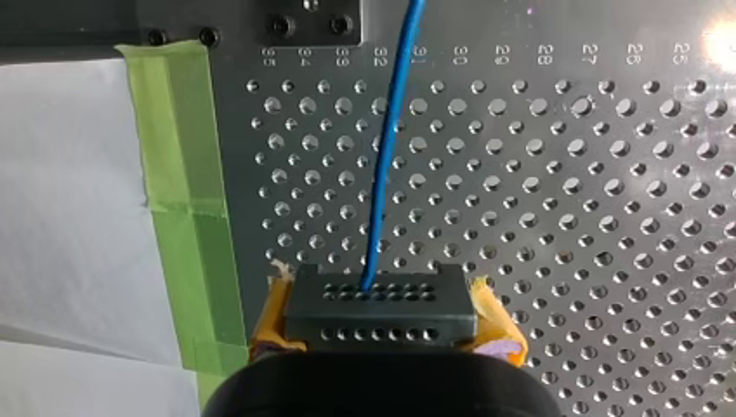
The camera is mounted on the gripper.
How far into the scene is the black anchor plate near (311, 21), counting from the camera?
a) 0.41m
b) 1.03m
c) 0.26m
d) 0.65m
c)

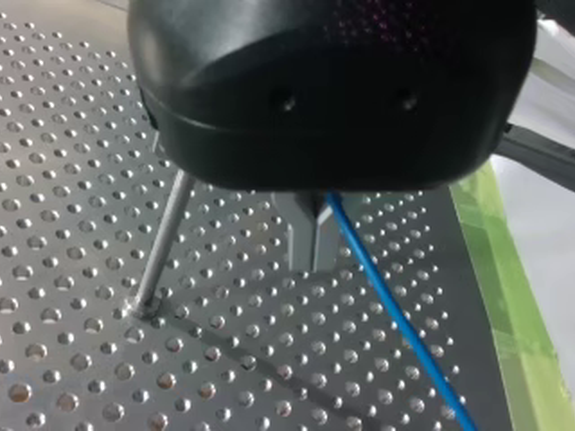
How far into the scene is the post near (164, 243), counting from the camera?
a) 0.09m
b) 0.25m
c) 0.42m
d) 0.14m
b)

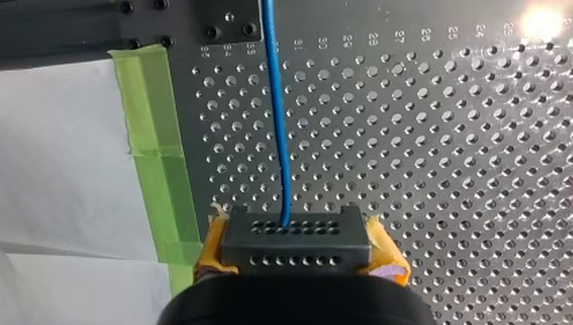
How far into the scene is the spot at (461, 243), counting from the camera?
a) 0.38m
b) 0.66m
a)

